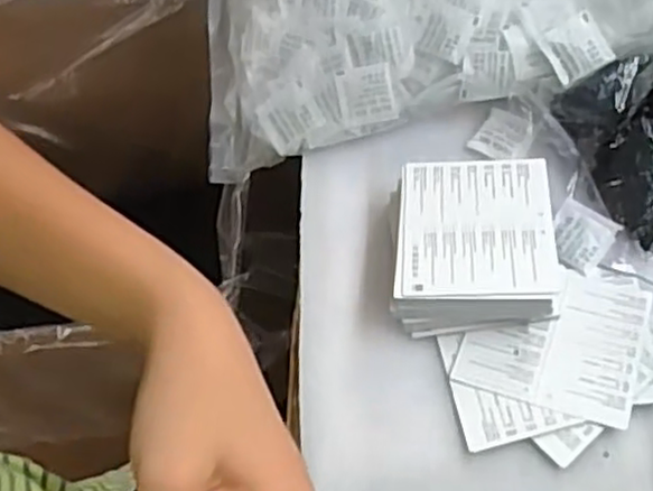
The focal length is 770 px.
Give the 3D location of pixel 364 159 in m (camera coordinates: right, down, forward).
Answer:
(0.029, -0.064, 0.557)

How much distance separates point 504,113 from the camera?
1.821ft

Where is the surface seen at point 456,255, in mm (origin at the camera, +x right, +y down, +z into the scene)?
(79, 4, 463)

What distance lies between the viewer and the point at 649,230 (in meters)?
0.477

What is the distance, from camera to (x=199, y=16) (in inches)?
38.21

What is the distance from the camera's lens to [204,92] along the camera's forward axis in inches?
39.84

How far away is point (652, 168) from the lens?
1.553 feet

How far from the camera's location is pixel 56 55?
3.387 ft

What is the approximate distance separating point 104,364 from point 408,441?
39.0 cm

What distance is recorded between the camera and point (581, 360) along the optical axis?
444 mm

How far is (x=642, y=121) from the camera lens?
1.570ft

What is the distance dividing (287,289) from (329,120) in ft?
0.744

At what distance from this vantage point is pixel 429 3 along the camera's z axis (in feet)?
1.785

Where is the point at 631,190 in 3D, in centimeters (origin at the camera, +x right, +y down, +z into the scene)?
(19.6, -3.6, 47.9)

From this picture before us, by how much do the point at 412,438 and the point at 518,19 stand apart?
29.4 cm

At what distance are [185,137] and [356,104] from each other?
536 millimetres

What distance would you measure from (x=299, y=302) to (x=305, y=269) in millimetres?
26
